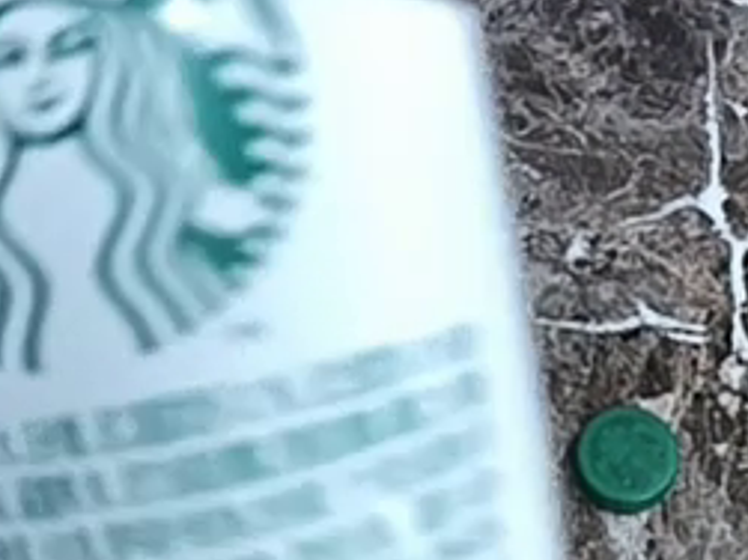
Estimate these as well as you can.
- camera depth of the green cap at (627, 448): 0.370 meters
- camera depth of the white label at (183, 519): 0.062 meters
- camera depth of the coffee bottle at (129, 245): 0.054 meters
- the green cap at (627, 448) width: 0.041 meters
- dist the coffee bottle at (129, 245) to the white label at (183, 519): 0.019 meters
